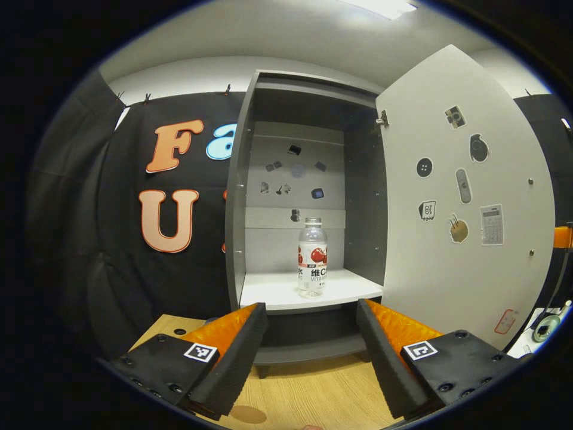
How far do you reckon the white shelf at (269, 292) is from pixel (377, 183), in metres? 0.41 metres
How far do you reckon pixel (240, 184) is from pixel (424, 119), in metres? 0.42 metres
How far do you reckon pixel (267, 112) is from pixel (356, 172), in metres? 0.38 metres
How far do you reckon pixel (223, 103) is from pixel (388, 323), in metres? 1.09 metres
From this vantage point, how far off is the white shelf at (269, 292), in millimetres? 400 millimetres
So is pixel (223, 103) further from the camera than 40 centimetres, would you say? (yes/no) yes
